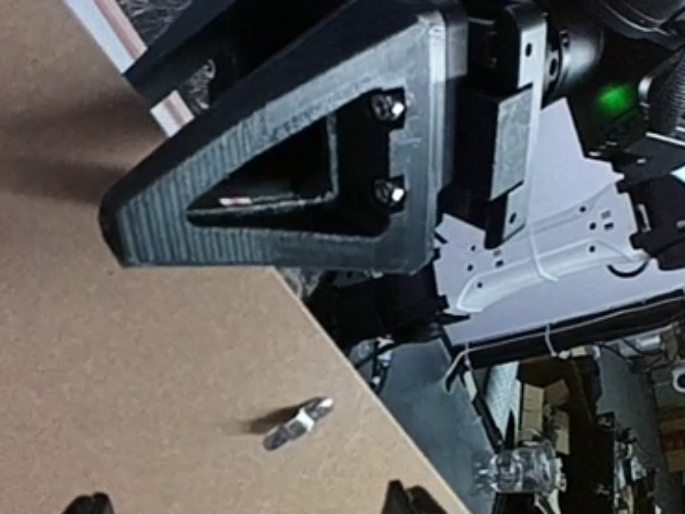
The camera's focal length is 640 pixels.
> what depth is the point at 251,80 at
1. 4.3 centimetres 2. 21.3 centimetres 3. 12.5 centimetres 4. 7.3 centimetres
3.
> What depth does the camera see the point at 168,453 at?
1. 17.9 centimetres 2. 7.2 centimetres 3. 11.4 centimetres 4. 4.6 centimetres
1.
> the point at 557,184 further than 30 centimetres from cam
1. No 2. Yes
2.
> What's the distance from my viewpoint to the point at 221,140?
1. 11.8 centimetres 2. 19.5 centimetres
1.
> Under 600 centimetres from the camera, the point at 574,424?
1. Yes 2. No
1.
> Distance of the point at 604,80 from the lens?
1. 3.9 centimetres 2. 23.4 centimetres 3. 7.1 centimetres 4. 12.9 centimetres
2.
